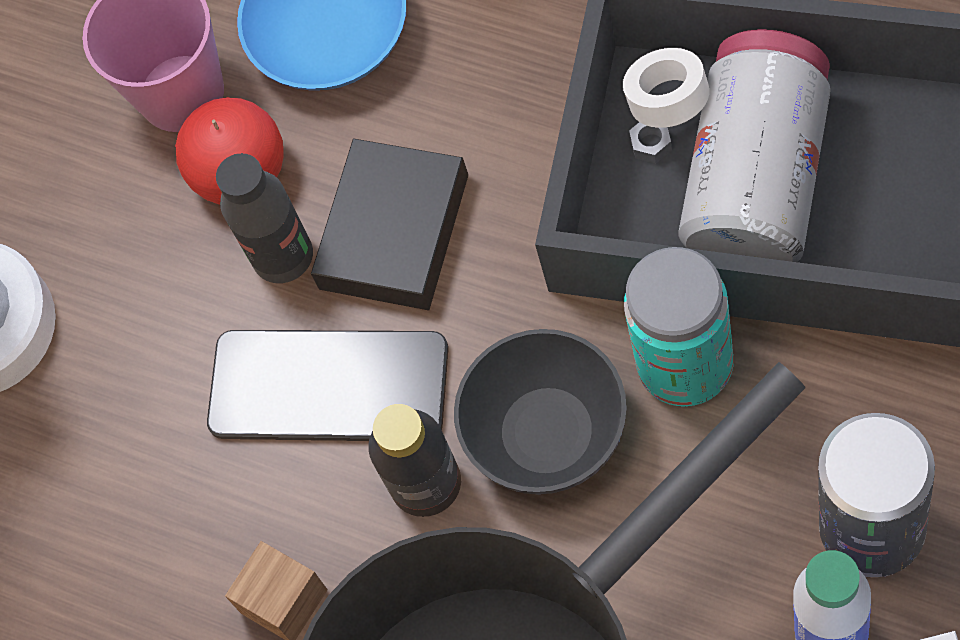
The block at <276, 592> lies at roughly 1.38 metres from the camera.
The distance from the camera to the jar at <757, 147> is 1.40 metres.
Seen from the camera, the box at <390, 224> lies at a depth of 1.48 metres.
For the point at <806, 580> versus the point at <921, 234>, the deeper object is the point at <921, 234>.
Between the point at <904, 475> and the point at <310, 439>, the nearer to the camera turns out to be the point at <904, 475>.
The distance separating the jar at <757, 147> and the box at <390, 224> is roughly 0.25 metres.
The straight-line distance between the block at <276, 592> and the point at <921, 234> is 0.48 metres.
